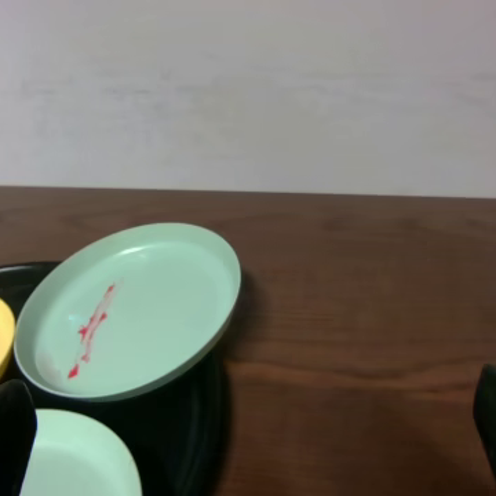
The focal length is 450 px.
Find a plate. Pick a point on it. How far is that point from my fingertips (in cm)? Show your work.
Where the fingertips would meet: pixel (240, 410), depth ≈ 9.5 cm
Plate: pixel (124, 317), depth ≈ 36.5 cm
Ahead = object depth - fingertip depth = 36.5 - 9.5 = 27.0 cm
Right of the fingertips ≈ -9.5 cm
Down from the fingertips ≈ 2.3 cm
Distance = sqrt(ahead^2 + right^2 + down^2) = sqrt(27.0^2 + (-9.5)^2 + 2.3^2) = 28.7 cm
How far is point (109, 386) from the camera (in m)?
0.31
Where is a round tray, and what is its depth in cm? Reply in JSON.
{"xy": [170, 420], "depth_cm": 29.3}
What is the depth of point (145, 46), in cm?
55.9
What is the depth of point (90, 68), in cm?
58.4
